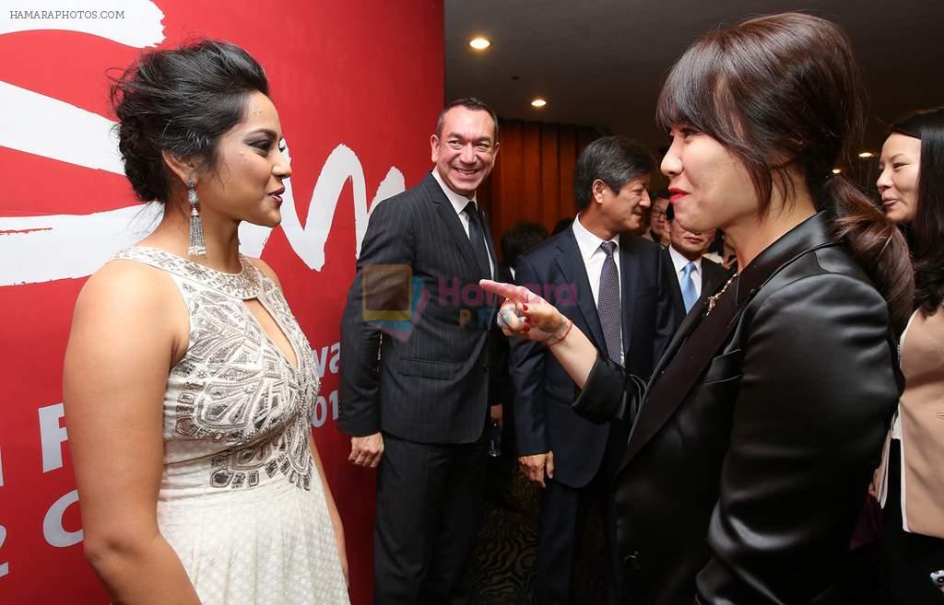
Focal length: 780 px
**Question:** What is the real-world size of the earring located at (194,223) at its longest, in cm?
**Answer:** Approx. 10.3 centimetres

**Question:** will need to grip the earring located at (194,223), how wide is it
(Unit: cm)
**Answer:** Approx. 1.7 centimetres

